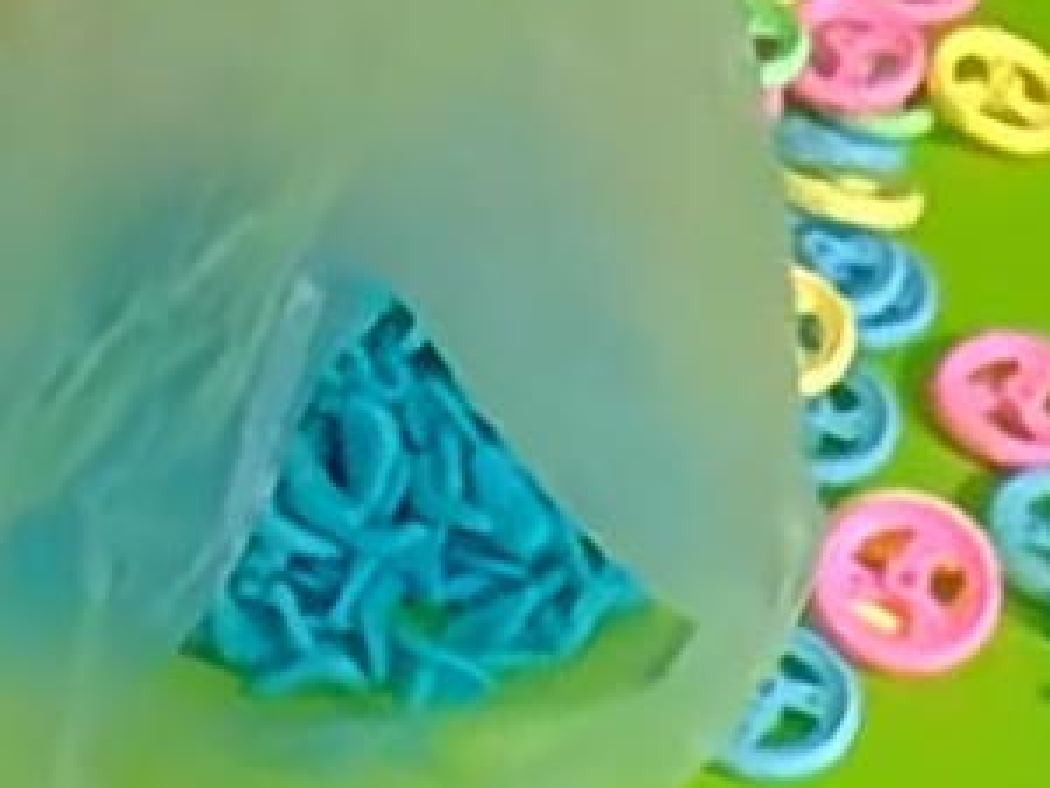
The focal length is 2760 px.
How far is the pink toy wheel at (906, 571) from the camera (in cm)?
43.9
